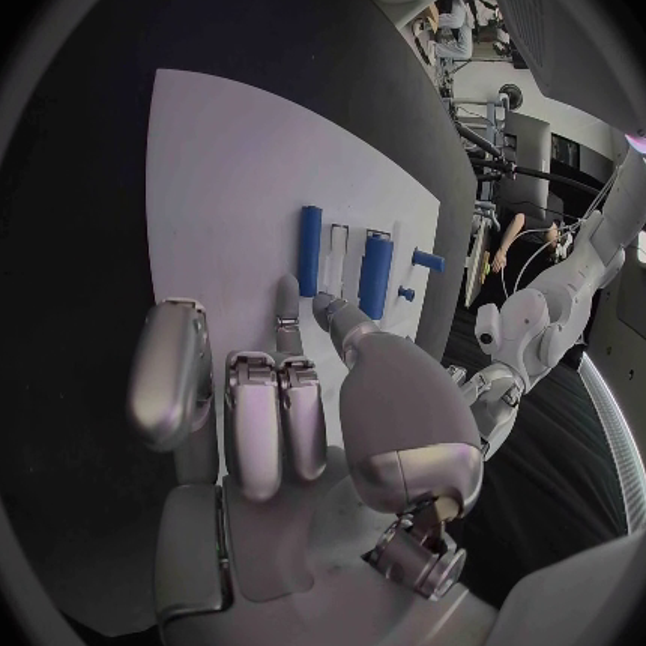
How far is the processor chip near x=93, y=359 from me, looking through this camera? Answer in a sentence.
I'd need a view that shows the processor chip, and this one doesn't.
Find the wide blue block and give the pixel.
x=377, y=272
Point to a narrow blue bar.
x=310, y=248
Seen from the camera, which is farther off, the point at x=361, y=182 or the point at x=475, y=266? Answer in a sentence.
For the point at x=361, y=182 versus the point at x=475, y=266, the deeper object is the point at x=475, y=266.
